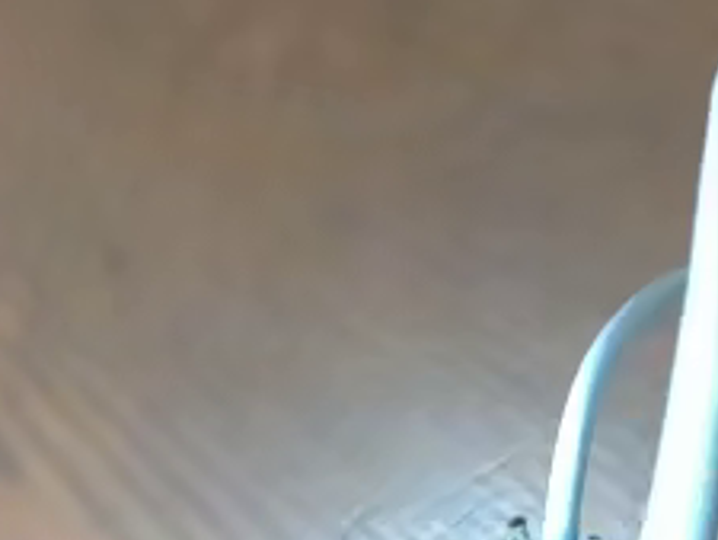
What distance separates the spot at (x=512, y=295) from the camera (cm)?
roughly 21.7 cm
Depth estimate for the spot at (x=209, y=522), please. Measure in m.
roughly 0.250 m
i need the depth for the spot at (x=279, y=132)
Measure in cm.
roughly 25.6 cm
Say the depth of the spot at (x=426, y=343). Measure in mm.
roughly 227 mm
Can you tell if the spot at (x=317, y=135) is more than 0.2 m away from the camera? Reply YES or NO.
YES
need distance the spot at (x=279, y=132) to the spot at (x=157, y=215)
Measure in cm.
roughly 4.0 cm
